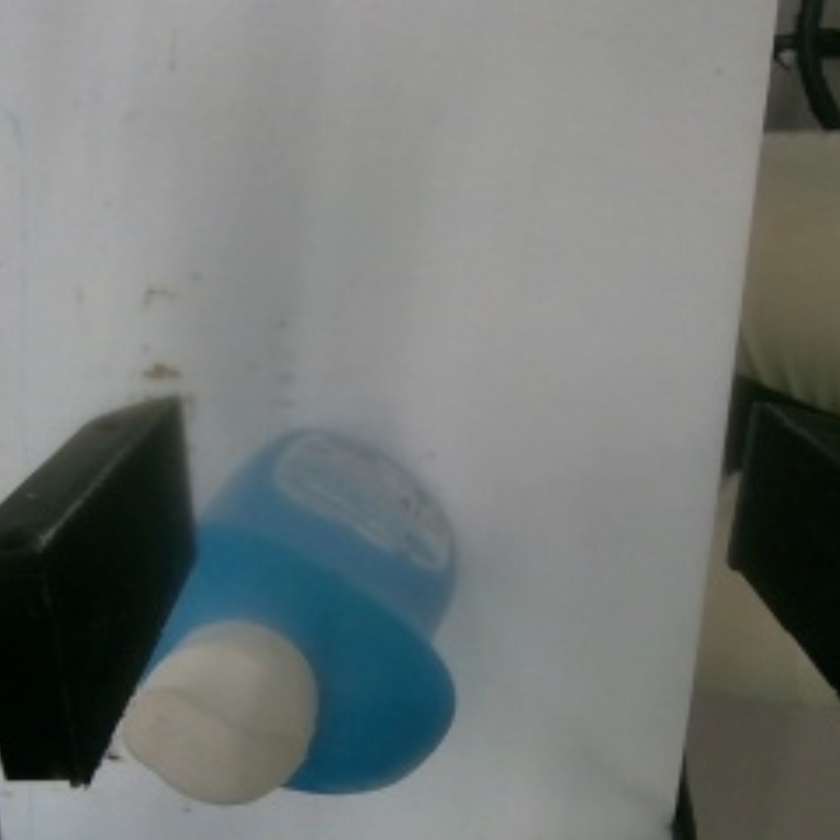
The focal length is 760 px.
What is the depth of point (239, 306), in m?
0.32
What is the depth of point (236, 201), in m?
0.32
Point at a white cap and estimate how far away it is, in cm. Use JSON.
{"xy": [222, 715], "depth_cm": 13.6}
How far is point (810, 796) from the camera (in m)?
0.96
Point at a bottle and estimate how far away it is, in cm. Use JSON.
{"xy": [299, 691], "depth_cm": 14.6}
